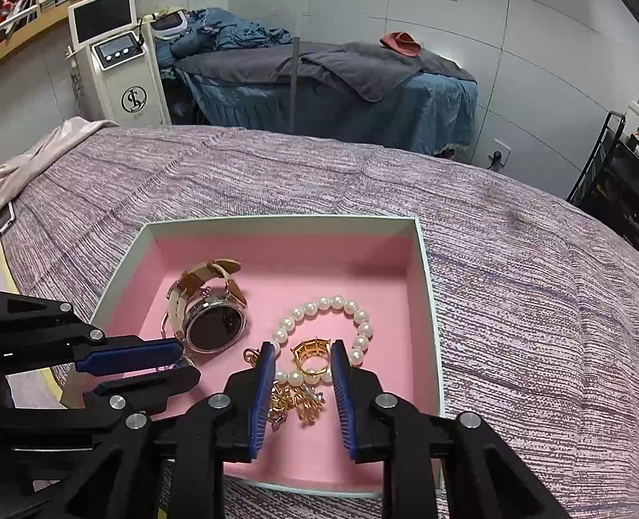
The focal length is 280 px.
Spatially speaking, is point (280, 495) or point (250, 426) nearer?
point (250, 426)

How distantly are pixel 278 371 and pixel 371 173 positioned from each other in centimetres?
22.3

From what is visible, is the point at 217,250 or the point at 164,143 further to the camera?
the point at 164,143

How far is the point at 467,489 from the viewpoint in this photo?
4.2 cm

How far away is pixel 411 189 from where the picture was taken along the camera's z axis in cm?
26.4

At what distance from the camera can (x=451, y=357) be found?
15.3 centimetres

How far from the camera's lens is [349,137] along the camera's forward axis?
746 mm

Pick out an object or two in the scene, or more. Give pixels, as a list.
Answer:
- pearl bracelet [328, 330]

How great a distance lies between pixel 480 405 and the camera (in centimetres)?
12.8

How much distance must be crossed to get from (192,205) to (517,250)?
0.312 m

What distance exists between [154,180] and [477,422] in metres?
0.375

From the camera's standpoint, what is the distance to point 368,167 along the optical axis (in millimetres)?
295

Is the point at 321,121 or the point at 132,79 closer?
the point at 321,121

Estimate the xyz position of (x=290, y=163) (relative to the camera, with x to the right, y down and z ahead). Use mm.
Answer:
(-33, -113, 316)

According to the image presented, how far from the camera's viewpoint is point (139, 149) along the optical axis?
0.369 meters

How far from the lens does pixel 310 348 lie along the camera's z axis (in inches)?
6.32

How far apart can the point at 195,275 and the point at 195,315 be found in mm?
51

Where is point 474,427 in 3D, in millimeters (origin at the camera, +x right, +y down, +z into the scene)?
(45, 46, 60)
